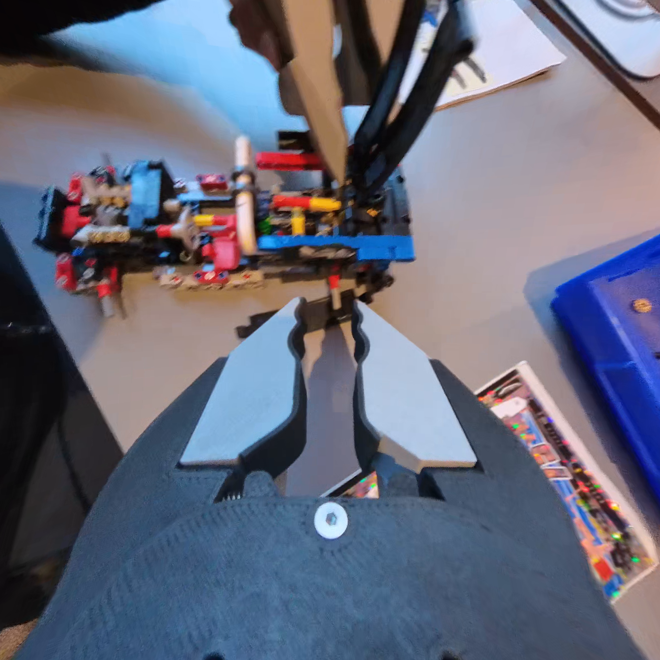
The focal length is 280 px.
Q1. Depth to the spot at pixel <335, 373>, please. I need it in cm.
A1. 20.7cm.

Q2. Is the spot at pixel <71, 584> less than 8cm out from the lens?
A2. Yes.

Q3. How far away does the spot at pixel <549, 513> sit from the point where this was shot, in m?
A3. 0.055m.

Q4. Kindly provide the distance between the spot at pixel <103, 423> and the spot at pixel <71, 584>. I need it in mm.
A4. 288mm.

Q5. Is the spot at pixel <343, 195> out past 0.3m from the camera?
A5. No.

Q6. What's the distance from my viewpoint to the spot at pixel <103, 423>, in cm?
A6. 26.7cm.

